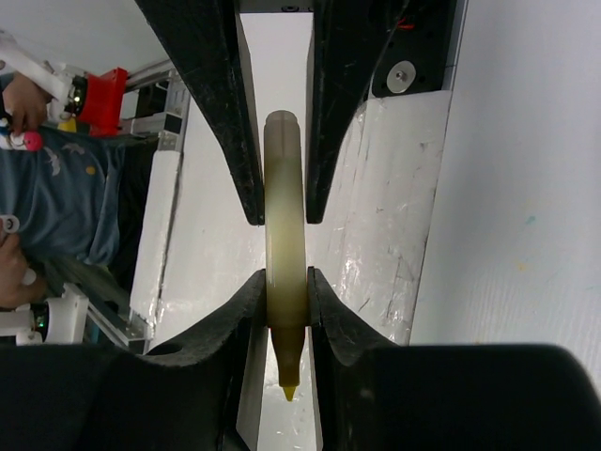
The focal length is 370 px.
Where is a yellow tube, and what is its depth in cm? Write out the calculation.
Position in the image: (285, 210)
Edges: (266, 256), (304, 255)
Size in the image = sqrt((304 - 266)^2 + (256 - 255)^2) = 38 px
True size ≈ 1.3 cm
Depth = focal length * true size / size in the image = 370 * 1.3 / 38 = 12.7 cm
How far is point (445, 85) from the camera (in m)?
0.319
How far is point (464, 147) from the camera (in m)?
0.300
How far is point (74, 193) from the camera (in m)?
1.007
